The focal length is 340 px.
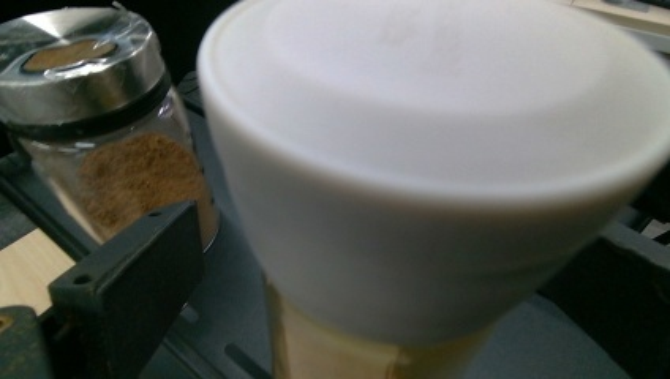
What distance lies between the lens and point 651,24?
100.3 centimetres

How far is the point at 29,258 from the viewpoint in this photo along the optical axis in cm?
49.2

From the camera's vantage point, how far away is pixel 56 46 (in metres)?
0.11

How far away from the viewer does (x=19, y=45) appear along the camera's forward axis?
0.361 ft
